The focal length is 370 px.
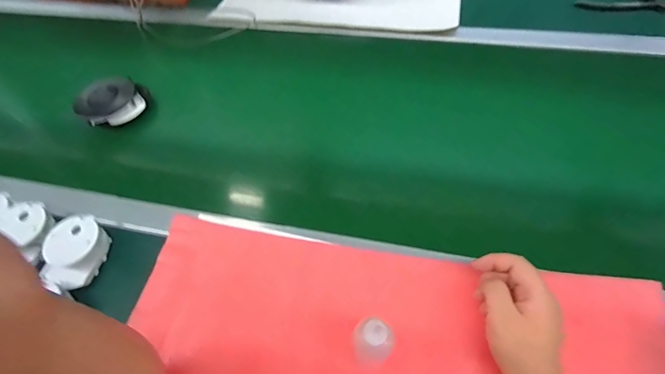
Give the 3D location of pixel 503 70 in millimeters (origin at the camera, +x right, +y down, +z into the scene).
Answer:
(351, -238, 760)

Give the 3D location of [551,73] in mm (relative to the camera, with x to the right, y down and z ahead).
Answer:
(426, -221, 720)

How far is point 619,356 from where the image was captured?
347mm

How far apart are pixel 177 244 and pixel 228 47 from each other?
1.360 ft

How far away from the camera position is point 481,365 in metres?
0.335

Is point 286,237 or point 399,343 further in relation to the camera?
point 286,237

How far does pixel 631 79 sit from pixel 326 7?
58.1 cm

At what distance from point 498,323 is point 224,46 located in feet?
2.062

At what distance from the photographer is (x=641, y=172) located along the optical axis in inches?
25.31

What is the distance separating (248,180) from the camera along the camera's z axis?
0.816 meters

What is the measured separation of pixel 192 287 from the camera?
417mm

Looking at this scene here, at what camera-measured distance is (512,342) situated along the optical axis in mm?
322

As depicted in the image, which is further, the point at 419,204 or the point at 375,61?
the point at 419,204

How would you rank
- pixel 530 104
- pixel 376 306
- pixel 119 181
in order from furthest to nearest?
pixel 530 104
pixel 119 181
pixel 376 306

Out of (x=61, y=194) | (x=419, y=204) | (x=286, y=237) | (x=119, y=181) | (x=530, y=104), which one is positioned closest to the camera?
(x=286, y=237)

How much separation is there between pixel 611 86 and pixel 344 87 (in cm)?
49.7

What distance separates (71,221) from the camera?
0.453 m

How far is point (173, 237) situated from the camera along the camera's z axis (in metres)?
0.440

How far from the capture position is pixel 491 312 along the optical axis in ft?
1.092

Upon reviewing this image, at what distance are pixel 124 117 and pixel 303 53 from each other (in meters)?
0.343

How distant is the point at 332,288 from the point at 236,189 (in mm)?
475

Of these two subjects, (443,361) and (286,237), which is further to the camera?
(286,237)

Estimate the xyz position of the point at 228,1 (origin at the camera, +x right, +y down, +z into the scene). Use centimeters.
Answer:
(-22.1, -39.4, 78.8)
